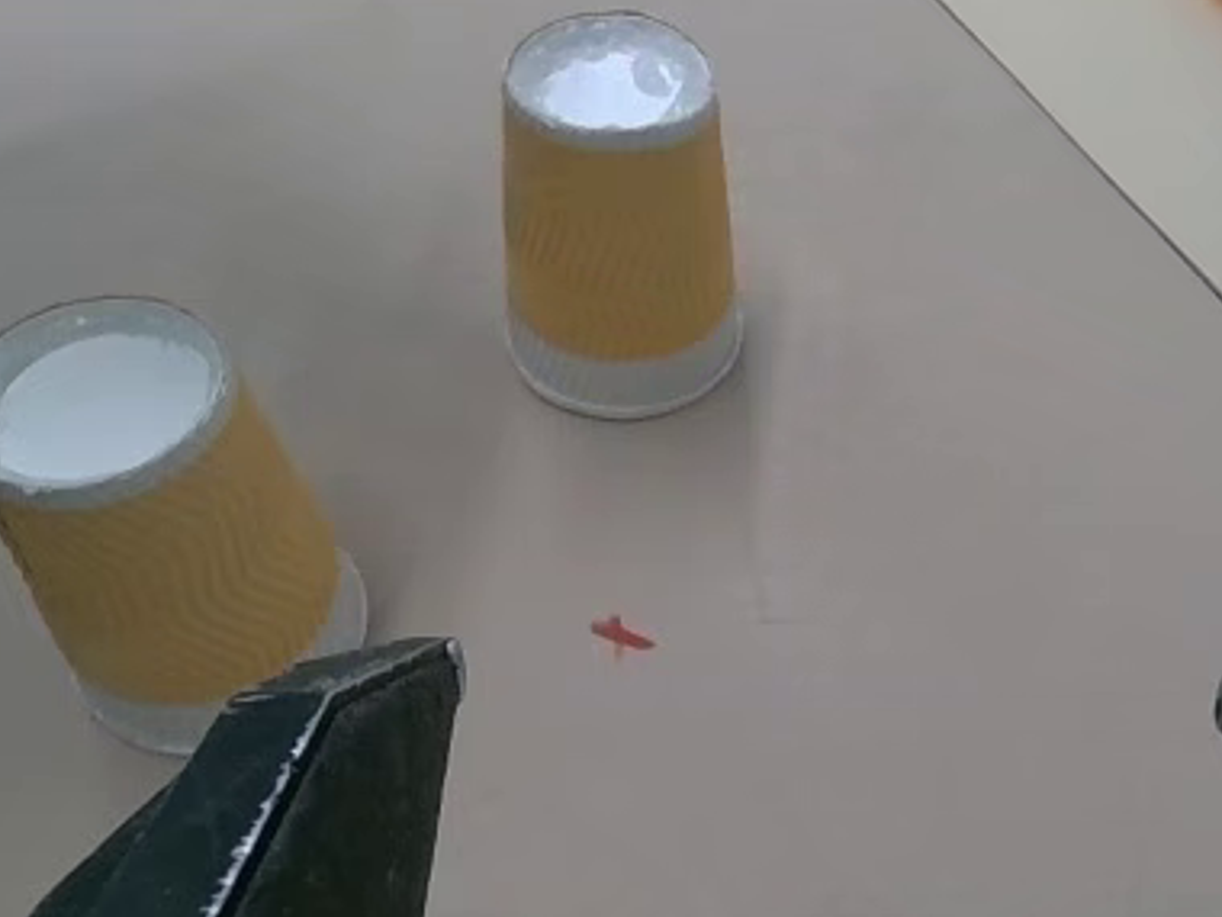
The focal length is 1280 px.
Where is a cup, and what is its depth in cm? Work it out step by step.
Location: (162, 526)
Opposite edges: (27, 582), (276, 434)
Size in the image = √((276 − 27)² + (582 − 434)²) = 290 px
Real size ≈ 5.6 cm
Distance from the camera = focal length × real size / size in the image = 1280 × 5.6 / 290 = 24.7 cm
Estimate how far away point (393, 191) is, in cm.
40.2
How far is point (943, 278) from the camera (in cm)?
39.5
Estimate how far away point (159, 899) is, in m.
0.061
